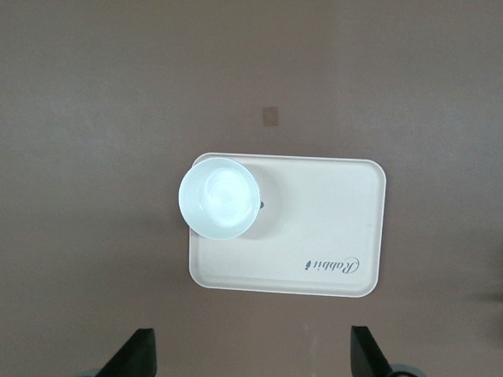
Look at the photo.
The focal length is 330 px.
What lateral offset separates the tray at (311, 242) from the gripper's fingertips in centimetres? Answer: 6.8 centimetres right
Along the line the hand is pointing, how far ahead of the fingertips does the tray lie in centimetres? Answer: 36.6 centimetres
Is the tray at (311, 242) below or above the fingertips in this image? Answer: above
